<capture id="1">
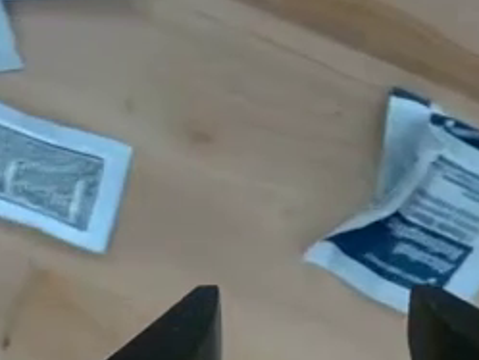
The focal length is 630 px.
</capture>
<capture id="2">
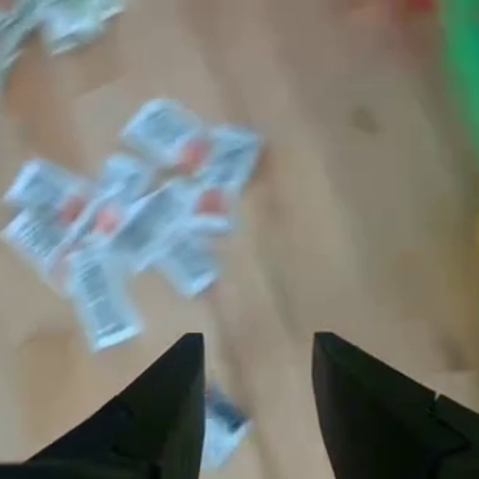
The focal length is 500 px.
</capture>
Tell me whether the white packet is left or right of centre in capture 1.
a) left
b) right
a)
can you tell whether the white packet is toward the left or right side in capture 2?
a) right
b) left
b)
